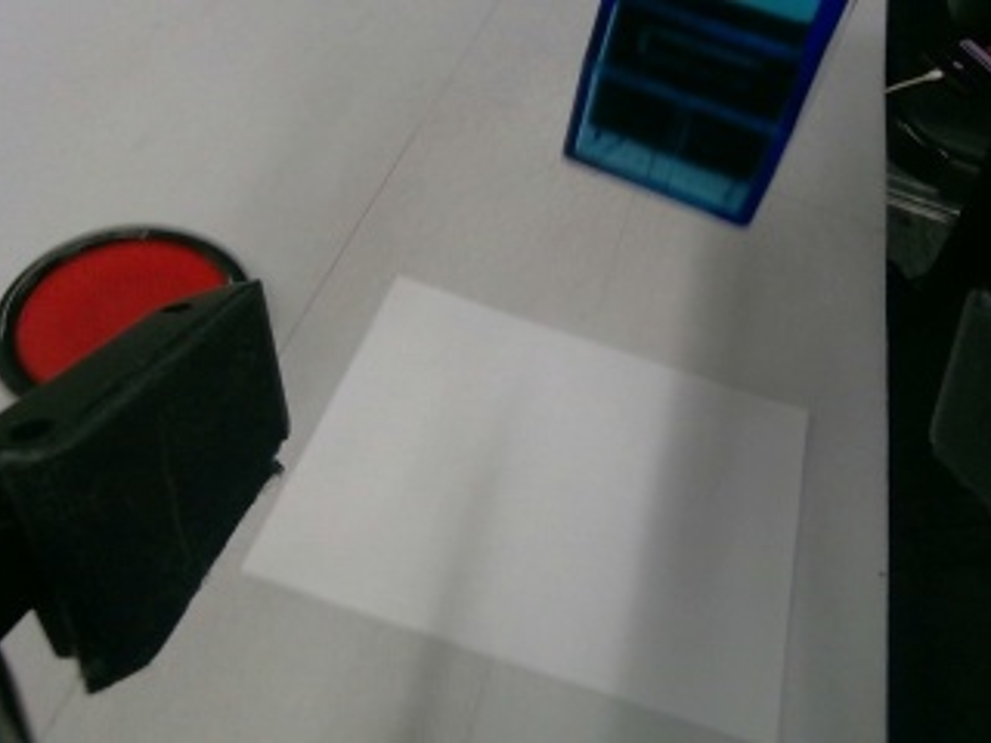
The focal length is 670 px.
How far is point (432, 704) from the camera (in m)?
0.17
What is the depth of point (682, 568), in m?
0.20
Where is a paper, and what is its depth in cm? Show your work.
Location: (537, 503)
Edges: (321, 426), (789, 581)
Size in pixels = √((789 - 321)² + (581 - 426)²) = 493 px
Real size ≈ 14.6 cm
Distance from the camera = focal length · real size / size in pixels = 670 · 14.6 / 493 = 19.8 cm
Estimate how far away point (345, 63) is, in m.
0.28
